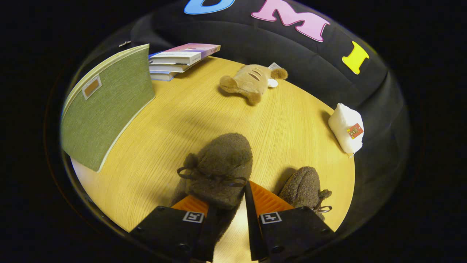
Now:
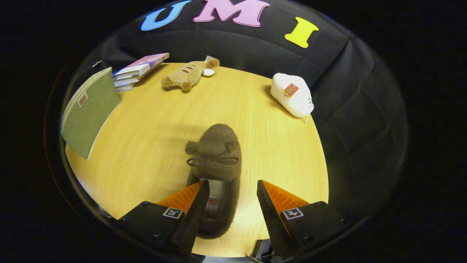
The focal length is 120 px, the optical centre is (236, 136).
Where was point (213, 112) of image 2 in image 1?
[286, 140]
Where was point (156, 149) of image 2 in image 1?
hidden
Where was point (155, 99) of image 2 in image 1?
[210, 104]
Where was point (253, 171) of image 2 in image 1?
hidden
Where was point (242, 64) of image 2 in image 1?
[297, 79]
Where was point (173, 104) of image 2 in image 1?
[239, 120]
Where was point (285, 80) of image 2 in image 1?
[350, 116]
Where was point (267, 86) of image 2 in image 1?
[323, 111]
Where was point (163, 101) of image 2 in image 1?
[224, 112]
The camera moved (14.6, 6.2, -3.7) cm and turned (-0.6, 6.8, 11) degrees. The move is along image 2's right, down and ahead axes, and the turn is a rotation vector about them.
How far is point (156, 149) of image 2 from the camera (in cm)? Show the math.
Match in image 1: hidden, so can't triangulate
Depth ≈ 21.5 cm
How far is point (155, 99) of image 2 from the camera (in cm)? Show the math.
Match in image 1: (210, 104)
Lens distortion: too large to triangulate
Depth ≈ 29.8 cm
